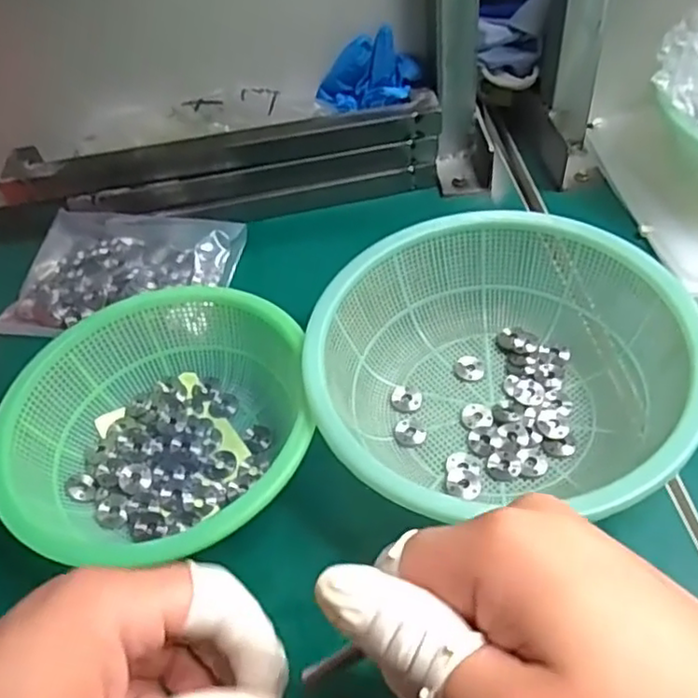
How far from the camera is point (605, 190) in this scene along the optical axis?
481mm

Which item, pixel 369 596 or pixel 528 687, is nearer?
pixel 528 687

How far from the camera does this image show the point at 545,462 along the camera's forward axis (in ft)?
1.107

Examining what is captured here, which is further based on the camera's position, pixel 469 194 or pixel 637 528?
pixel 469 194

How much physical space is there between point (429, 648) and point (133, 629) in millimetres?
93

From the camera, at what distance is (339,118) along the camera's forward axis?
482mm

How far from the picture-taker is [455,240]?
0.382 metres

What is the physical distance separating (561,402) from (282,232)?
24.2 centimetres

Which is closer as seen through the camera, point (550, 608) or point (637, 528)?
point (550, 608)

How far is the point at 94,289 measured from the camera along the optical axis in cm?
44.8

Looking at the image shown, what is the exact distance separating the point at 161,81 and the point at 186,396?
25.1 cm

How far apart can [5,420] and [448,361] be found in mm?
243

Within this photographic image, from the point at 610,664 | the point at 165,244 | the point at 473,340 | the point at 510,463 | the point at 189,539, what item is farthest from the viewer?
the point at 165,244

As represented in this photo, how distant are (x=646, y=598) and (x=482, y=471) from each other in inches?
6.49

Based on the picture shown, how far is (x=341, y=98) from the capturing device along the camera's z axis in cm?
49.5

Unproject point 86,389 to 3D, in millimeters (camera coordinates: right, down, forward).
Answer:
(-152, 23, 379)

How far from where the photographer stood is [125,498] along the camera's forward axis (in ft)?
1.147

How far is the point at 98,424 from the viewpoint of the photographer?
14.99 inches

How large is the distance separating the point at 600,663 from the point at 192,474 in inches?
9.73

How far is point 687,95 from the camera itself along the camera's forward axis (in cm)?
40.7

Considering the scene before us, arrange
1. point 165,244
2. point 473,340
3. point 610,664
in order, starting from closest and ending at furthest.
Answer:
point 610,664
point 473,340
point 165,244

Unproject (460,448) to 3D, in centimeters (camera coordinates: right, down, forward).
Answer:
(6.0, 5.3, 35.0)

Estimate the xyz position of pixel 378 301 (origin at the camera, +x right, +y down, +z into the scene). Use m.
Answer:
(0.017, -0.027, 0.380)
